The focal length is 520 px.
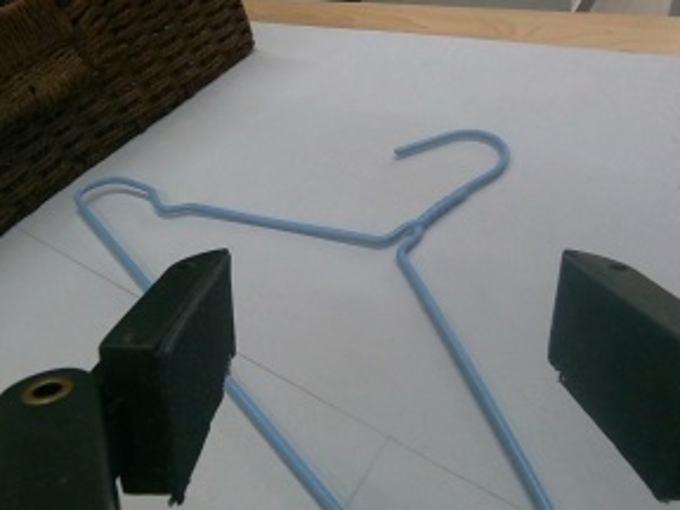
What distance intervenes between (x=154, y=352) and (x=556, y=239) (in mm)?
210

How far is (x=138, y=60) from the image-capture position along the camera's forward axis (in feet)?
1.24

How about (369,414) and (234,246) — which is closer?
(369,414)

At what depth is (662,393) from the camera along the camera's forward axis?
72mm

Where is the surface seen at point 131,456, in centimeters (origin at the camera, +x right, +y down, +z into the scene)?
(-3.0, 2.9, 7.3)

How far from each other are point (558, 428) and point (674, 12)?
1.69m

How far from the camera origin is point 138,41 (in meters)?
0.37

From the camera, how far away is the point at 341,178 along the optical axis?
30.3 centimetres

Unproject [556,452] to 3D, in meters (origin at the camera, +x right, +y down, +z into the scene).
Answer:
(0.074, 0.067, 0.173)

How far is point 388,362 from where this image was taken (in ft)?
0.69

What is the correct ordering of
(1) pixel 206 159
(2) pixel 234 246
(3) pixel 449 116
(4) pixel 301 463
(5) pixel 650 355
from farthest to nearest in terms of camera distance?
(1) pixel 206 159 > (3) pixel 449 116 > (2) pixel 234 246 > (4) pixel 301 463 > (5) pixel 650 355

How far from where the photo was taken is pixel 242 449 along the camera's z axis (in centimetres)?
19.9

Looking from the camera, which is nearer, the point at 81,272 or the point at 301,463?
the point at 301,463

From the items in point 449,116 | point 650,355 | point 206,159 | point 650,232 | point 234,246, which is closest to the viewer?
point 650,355

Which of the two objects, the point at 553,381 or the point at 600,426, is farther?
the point at 553,381

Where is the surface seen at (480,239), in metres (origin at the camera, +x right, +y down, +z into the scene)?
(0.068, -0.007, 0.247)

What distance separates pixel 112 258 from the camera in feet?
0.98

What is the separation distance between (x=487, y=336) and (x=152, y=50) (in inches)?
12.71

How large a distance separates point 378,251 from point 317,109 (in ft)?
0.49

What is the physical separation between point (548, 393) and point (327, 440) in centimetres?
8.4

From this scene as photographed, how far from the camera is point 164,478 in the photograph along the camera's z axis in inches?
2.88

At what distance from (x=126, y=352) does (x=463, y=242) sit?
201mm

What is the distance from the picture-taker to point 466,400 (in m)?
0.19
